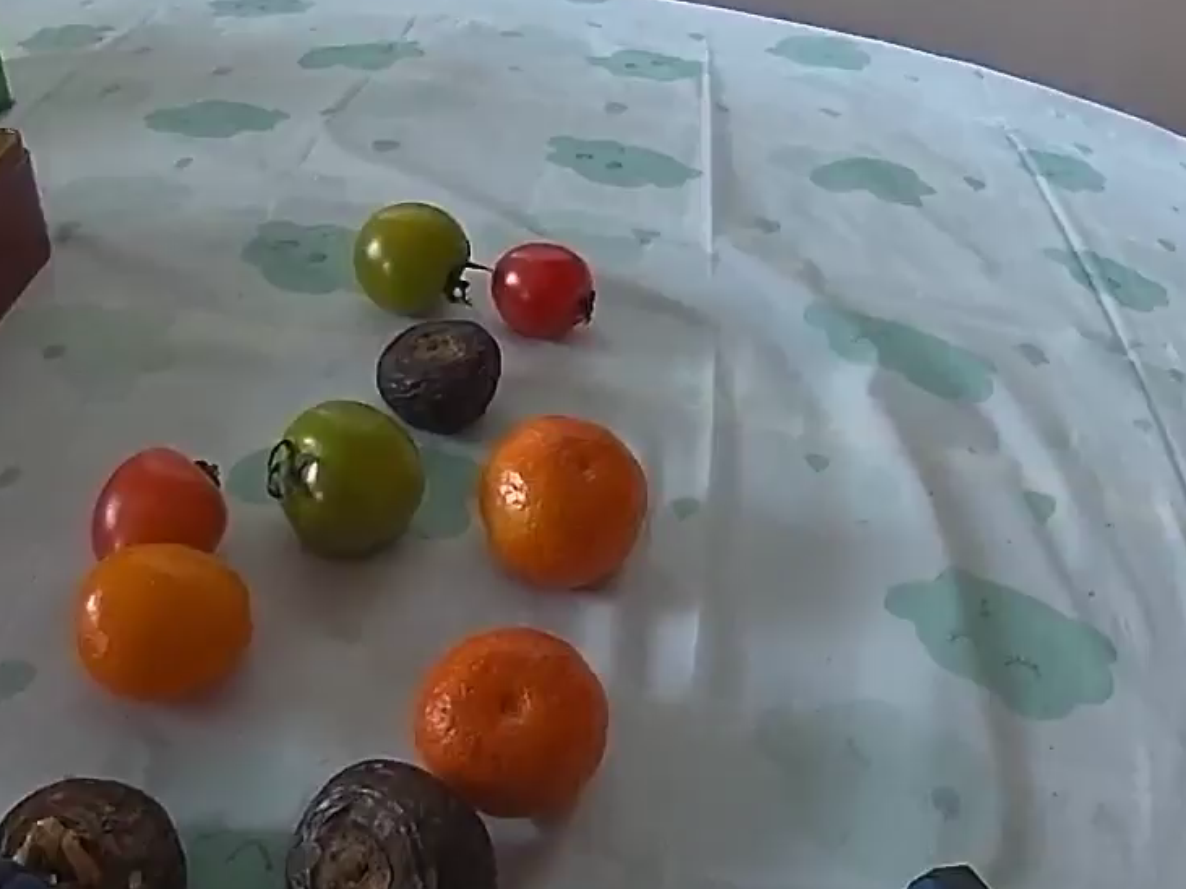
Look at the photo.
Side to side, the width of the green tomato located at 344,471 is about 3.5 centimetres.
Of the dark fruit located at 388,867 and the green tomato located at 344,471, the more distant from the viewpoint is the green tomato.
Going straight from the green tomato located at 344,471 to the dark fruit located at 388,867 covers 9.7 centimetres.
